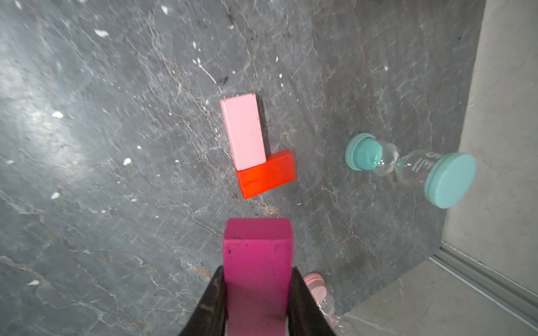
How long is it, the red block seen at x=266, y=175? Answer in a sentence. It comes to about 6.0 centimetres.
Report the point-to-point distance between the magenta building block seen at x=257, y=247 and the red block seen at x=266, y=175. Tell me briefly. Approximately 11.4 centimetres.
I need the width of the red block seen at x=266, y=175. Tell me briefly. Somewhere near 2.7 centimetres.
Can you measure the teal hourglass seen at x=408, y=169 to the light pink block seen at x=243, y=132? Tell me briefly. Around 15.2 centimetres.
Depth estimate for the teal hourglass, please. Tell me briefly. About 17.0 centimetres from the camera.
